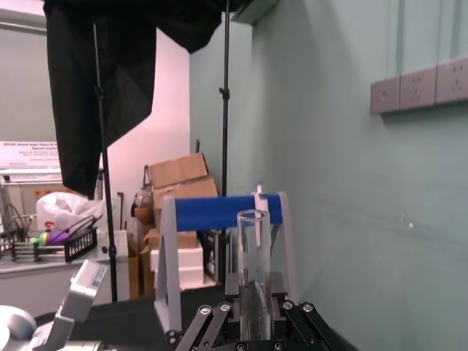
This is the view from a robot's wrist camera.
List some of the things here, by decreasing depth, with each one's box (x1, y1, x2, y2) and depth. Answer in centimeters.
1. cardboard box: [127, 233, 140, 300], 218.6 cm
2. cardboard box: [137, 221, 154, 298], 203.7 cm
3. cardboard box: [148, 154, 208, 189], 179.4 cm
4. cardboard box: [154, 177, 218, 210], 179.0 cm
5. cardboard box: [144, 229, 198, 250], 178.0 cm
6. cardboard box: [154, 206, 162, 232], 175.6 cm
7. white box: [151, 244, 203, 271], 172.0 cm
8. white box: [154, 266, 204, 290], 171.9 cm
9. white plastic bag: [37, 192, 107, 231], 123.0 cm
10. black plastic basket: [0, 227, 97, 263], 116.4 cm
11. black cloth: [44, 0, 225, 197], 111.2 cm
12. wall power socket: [399, 67, 437, 110], 66.9 cm
13. blue and white rack: [154, 192, 298, 333], 61.1 cm
14. wall power socket: [436, 57, 468, 104], 60.1 cm

